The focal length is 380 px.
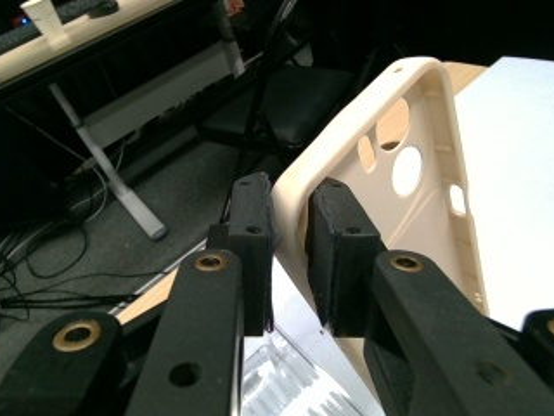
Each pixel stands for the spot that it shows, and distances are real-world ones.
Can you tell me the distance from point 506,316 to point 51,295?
1.470 metres

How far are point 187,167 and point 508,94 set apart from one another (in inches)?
55.72

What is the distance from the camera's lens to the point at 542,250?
1.104 ft

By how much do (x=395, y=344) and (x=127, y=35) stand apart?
1.019m

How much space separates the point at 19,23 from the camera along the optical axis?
1.184 m

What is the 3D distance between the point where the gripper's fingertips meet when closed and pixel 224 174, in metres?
1.534

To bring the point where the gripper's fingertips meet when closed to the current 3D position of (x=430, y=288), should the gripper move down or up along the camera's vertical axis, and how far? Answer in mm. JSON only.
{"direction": "down", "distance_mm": 19}

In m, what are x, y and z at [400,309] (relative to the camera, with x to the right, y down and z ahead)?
(0.021, 0.017, 0.065)

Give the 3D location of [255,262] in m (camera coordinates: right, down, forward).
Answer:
(-0.005, 0.012, 0.083)

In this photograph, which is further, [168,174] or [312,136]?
[168,174]

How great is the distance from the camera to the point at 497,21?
1.098 metres

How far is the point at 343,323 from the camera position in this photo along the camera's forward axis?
0.285 ft

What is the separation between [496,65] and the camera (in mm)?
556

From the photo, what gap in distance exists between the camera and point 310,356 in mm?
315

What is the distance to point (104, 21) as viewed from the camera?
3.404 feet

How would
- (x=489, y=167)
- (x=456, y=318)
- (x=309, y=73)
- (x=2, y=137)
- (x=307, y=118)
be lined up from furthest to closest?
(x=2, y=137)
(x=309, y=73)
(x=307, y=118)
(x=489, y=167)
(x=456, y=318)

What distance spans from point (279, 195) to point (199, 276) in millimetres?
39

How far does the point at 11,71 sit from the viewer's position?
39.43 inches

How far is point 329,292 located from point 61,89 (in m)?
1.538

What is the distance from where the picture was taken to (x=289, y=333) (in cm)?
33.4

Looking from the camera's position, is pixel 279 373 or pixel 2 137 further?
pixel 2 137

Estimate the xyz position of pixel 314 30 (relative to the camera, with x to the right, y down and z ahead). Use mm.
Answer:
(103, -493, 1045)

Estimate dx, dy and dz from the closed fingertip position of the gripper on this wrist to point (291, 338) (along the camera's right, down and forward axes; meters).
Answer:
(0.011, 0.115, 0.210)

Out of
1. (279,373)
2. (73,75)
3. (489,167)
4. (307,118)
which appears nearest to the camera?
(279,373)

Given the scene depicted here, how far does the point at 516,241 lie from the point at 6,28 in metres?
1.524

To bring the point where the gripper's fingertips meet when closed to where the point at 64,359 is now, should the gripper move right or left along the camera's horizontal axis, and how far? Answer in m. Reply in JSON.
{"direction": "left", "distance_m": 0.032}

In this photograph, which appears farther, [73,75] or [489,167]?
[73,75]
